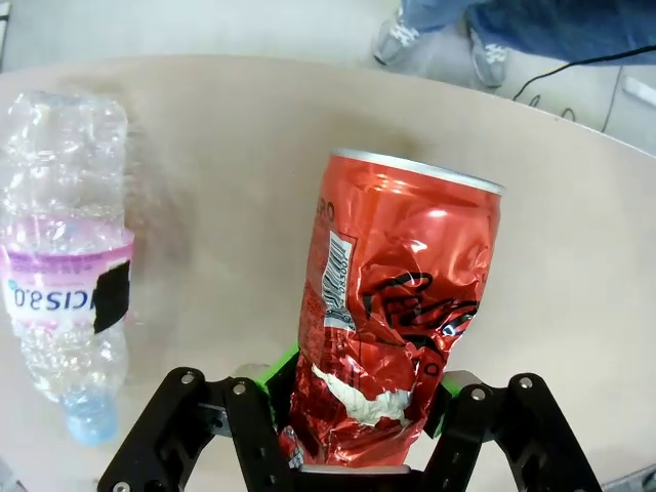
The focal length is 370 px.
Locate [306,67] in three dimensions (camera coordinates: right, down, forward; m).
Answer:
(-0.006, -0.086, 0.156)

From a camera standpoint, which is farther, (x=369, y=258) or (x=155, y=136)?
(x=155, y=136)

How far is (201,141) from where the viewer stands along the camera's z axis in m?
0.161

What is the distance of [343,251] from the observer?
0.094 m

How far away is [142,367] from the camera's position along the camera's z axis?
0.616ft

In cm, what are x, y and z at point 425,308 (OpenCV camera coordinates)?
(2.8, 1.4, 9.3)

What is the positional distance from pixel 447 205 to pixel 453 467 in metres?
0.066

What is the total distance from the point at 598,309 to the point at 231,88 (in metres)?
0.258

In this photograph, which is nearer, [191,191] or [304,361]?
[304,361]

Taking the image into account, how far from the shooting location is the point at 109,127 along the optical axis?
0.462 feet

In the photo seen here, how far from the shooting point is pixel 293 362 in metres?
0.123

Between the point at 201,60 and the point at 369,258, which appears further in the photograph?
the point at 201,60

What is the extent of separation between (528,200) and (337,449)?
15.5 centimetres

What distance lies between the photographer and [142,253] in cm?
17.1

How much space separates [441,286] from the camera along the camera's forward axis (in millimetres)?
92

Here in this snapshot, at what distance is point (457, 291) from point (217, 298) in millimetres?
127

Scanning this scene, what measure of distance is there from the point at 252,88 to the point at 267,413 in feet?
0.444

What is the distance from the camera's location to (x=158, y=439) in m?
0.083

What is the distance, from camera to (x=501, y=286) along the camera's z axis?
0.187m

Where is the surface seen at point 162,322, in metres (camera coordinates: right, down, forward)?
(-0.083, 0.036, 0.182)
